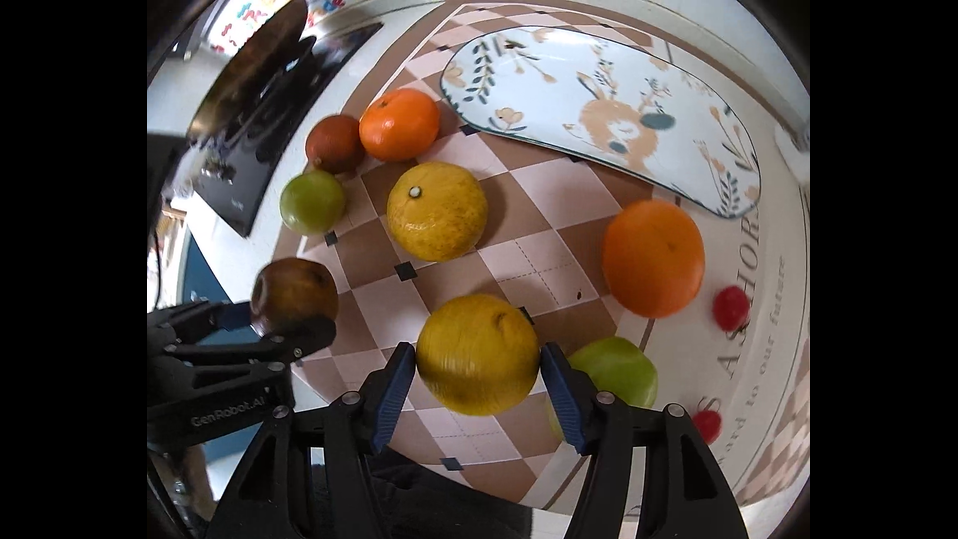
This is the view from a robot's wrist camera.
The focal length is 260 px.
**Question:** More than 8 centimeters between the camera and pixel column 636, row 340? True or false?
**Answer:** True.

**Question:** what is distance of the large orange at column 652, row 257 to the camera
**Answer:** 9.7 centimeters.

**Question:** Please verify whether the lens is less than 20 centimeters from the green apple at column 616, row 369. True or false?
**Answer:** True.

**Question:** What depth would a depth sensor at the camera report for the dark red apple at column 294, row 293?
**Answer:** 12.5 centimeters.

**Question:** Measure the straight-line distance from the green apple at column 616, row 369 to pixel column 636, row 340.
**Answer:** 5.7 centimeters.

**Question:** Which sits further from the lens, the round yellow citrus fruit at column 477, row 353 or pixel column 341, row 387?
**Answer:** Pixel column 341, row 387.

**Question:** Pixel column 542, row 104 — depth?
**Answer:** 15.7 centimeters.

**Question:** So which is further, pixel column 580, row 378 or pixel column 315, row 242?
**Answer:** Pixel column 315, row 242.

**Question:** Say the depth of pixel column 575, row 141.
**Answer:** 14.4 centimeters.

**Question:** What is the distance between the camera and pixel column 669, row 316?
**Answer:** 13.3 centimeters.

